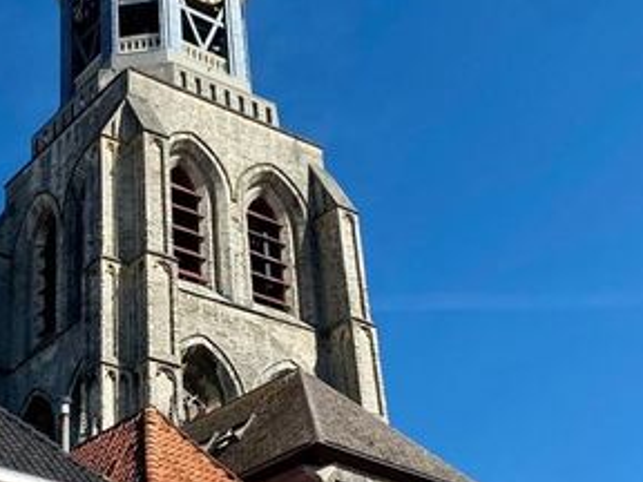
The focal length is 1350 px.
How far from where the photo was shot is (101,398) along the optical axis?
40.4 metres

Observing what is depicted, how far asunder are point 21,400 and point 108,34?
1577 centimetres

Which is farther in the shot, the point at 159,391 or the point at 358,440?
the point at 159,391

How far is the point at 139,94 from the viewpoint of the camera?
48120 mm

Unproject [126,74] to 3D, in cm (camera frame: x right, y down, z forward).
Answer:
(-703, -600, 4840)

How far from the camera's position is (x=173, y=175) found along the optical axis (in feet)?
159

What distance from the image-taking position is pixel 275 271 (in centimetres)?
4961

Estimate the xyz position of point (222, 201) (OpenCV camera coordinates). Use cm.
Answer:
(-358, -141, 4863)

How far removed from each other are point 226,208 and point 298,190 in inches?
167

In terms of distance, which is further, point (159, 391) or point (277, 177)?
point (277, 177)

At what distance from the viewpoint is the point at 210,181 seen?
49172 millimetres

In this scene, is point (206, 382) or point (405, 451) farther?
point (206, 382)

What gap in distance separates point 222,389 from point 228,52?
56.9 feet

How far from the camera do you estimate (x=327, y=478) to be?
22112mm

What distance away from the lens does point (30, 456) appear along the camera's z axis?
17523mm

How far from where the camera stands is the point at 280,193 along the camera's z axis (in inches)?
2033

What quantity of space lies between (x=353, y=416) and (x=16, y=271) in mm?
28367

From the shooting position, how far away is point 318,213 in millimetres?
51621

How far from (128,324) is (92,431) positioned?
369cm

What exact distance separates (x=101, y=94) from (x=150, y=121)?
3.37m

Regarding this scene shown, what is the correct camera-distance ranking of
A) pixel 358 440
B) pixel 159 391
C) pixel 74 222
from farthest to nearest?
pixel 74 222 → pixel 159 391 → pixel 358 440

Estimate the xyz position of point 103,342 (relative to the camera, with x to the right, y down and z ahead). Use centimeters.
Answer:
(-671, 313, 4125)

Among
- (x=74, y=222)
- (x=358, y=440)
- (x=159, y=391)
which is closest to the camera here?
(x=358, y=440)
